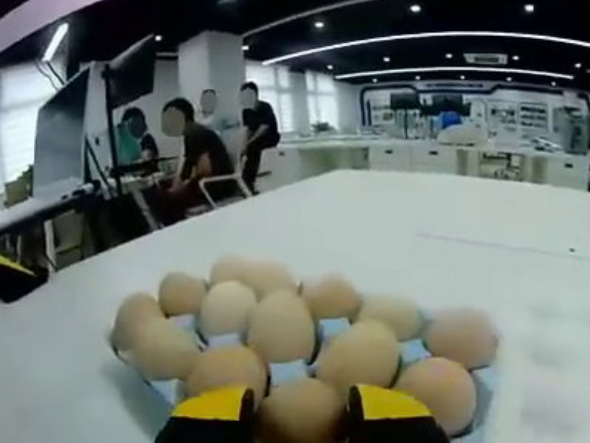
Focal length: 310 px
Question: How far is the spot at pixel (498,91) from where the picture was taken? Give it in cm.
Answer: Maybe 460.5 centimetres.

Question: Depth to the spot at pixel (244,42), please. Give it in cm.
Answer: Maybe 453.7 centimetres.

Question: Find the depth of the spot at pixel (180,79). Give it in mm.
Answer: Close to 4119 millimetres.

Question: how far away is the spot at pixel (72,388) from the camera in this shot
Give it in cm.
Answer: Maybe 17.2 centimetres.

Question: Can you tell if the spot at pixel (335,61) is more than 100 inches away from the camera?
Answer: yes

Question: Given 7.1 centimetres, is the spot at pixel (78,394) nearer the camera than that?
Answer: no

